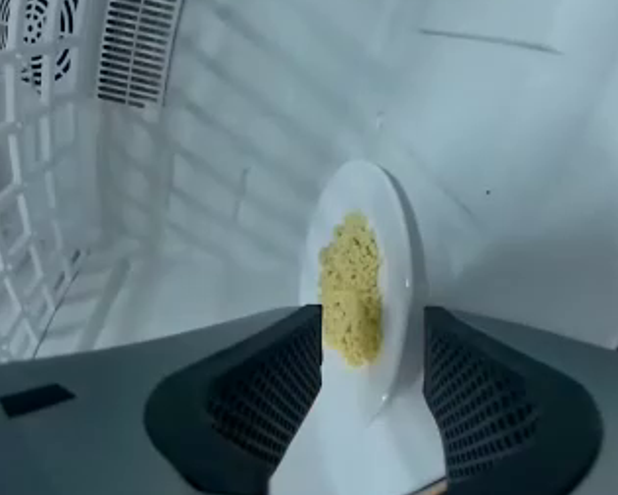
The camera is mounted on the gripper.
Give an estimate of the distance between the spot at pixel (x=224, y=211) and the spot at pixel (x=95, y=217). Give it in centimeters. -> 11.9 cm
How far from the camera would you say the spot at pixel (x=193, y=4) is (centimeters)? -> 14.8 cm
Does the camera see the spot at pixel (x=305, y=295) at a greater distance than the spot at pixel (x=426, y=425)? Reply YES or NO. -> YES
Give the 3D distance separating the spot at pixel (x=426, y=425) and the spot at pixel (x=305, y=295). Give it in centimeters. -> 14.4 cm
